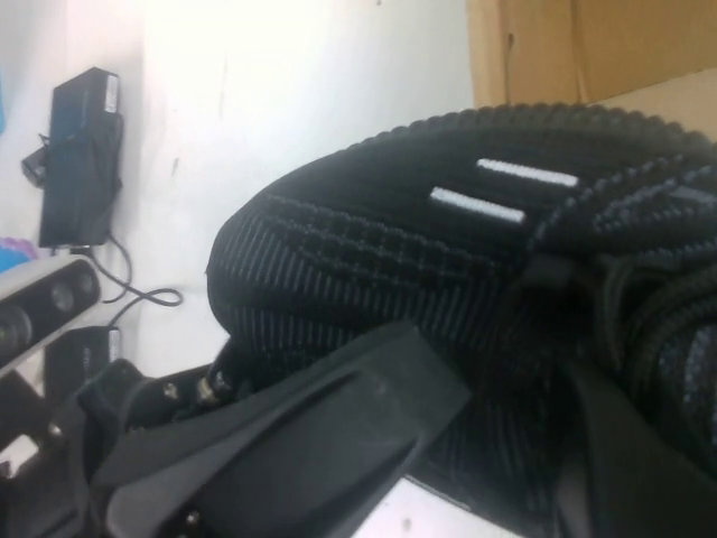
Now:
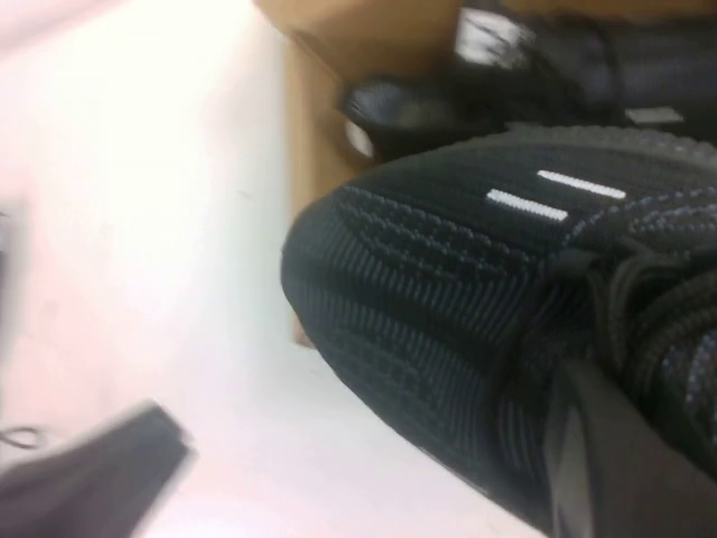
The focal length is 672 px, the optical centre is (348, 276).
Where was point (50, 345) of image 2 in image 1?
[178, 205]
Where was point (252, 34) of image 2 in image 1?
out of view
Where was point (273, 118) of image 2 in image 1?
out of view
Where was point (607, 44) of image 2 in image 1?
out of view
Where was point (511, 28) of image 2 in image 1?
out of view
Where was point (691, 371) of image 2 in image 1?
on the gripper
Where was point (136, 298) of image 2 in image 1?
[260, 145]
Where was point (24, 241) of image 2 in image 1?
[136, 102]
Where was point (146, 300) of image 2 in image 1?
[271, 146]
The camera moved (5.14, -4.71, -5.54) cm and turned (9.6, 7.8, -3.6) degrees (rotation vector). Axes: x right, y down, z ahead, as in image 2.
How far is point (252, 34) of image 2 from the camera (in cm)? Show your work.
Same point in image 1: out of view, so can't triangulate
Depth ≈ 69.2 cm
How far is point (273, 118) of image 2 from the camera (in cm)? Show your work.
Same point in image 1: out of view, so can't triangulate
Depth ≈ 64.6 cm
